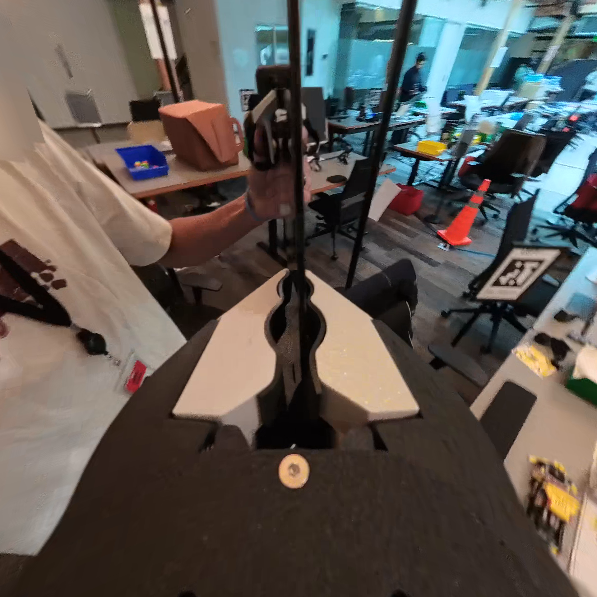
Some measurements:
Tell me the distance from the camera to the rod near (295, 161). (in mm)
115mm

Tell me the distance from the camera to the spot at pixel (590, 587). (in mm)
617mm

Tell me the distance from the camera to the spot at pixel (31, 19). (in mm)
4965mm

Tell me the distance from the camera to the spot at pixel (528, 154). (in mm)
3063mm

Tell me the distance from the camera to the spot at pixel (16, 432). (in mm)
306mm

